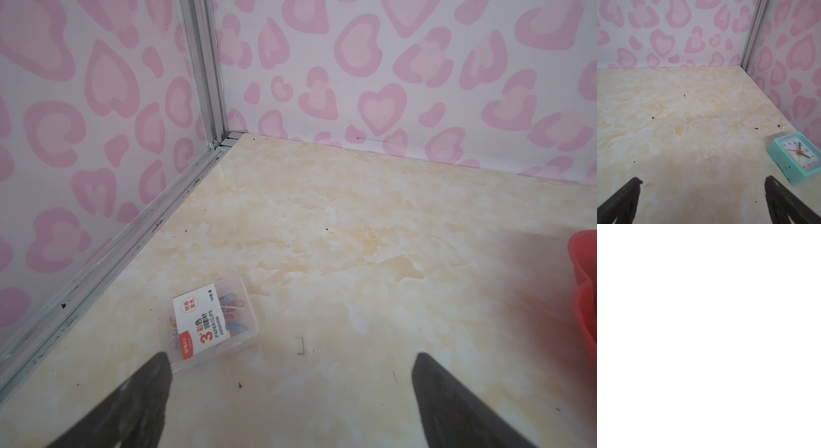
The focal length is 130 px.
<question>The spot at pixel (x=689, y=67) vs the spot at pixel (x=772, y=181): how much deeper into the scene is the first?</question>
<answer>32 cm</answer>
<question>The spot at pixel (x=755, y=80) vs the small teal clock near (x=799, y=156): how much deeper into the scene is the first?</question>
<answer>28 cm</answer>
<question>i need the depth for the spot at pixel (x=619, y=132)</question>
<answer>21 cm</answer>
